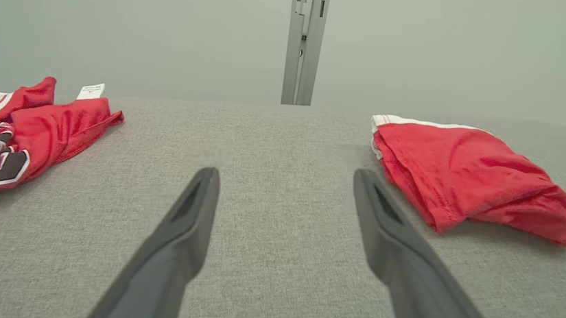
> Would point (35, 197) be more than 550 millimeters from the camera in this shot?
no
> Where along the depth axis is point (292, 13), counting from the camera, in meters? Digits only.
0.751
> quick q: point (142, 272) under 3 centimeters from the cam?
no
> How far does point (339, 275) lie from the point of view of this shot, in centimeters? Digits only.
24.5
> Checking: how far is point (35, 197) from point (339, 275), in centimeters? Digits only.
25.5
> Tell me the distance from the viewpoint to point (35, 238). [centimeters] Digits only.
23.7
